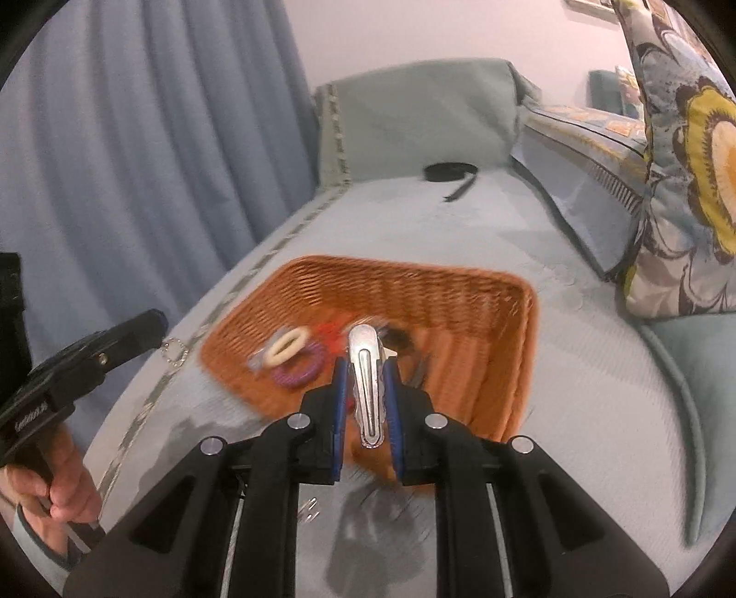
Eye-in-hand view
- proximity winner pixel (x=463, y=133) vs pixel (x=330, y=152): Pixel (x=463, y=133)
- distance camera to pixel (x=580, y=296): 0.288 m
- depth reading for pixel (x=318, y=527): 0.156 m
